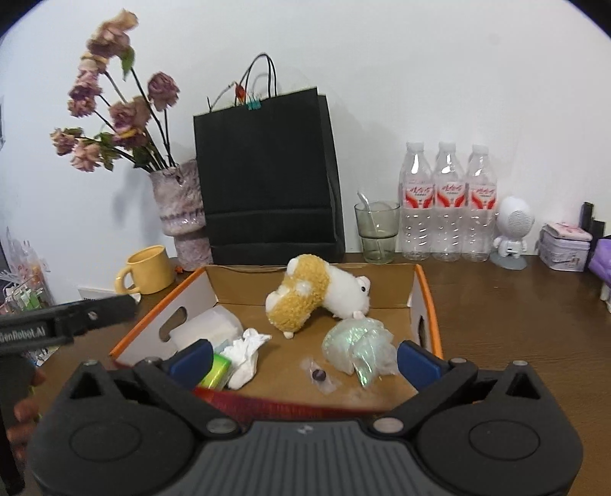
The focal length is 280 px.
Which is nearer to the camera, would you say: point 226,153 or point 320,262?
point 320,262
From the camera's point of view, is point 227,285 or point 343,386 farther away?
point 227,285
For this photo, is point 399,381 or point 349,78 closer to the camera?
point 399,381
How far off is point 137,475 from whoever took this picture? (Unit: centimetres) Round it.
3 cm
